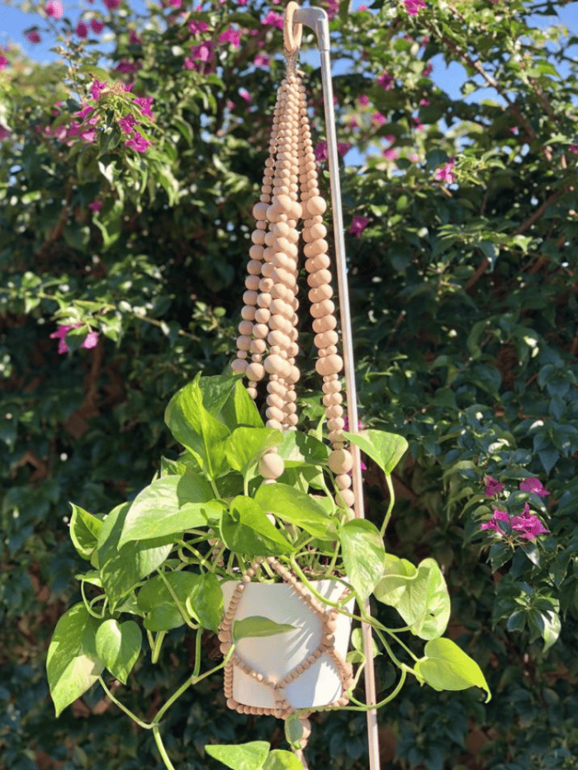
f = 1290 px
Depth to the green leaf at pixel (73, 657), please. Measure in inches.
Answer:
about 54in
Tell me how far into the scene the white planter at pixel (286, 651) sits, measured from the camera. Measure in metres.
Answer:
about 1.34m
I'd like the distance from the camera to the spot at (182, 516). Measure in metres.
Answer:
about 1.28m
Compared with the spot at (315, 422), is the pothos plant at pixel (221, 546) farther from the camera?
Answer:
no
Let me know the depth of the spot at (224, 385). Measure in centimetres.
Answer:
about 141cm
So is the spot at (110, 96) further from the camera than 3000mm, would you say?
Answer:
no
